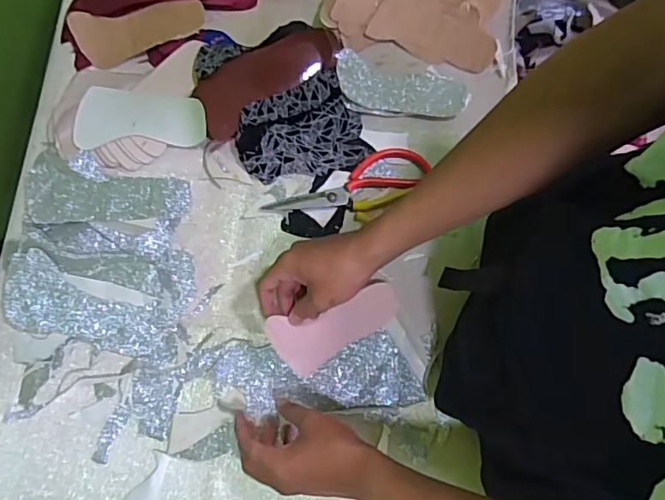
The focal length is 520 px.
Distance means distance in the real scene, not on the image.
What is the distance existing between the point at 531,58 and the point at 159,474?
152.3 centimetres

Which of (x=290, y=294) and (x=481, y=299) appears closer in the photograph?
(x=481, y=299)

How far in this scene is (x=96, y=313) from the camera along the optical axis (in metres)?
0.58

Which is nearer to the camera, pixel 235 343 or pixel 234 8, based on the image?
pixel 235 343

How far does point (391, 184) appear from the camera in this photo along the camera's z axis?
2.171 feet

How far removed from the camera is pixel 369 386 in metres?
0.60

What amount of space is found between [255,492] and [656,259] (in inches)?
18.49

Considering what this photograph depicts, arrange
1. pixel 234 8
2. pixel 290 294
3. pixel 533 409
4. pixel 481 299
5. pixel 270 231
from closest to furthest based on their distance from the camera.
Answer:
pixel 533 409 → pixel 481 299 → pixel 290 294 → pixel 270 231 → pixel 234 8

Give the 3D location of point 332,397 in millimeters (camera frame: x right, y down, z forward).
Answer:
(-1, 168, 591)

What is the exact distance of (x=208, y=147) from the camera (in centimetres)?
65.1

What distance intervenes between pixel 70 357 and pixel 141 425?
0.11 m

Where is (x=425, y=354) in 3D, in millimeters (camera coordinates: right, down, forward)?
(109, 124, 618)

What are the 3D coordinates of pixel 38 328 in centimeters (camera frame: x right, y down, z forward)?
(-33.3, 8.8, 57.5)

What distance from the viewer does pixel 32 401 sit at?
0.56m

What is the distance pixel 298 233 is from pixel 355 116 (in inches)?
6.73

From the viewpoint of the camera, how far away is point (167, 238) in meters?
0.62

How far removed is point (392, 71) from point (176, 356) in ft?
1.52

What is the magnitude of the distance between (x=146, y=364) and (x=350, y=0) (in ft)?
1.72

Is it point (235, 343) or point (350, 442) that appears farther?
point (235, 343)

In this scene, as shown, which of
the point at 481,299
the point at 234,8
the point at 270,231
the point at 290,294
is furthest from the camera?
the point at 234,8

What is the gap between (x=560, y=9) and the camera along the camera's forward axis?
1.63 metres

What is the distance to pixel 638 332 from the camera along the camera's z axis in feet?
0.94

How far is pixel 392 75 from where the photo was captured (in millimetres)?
705
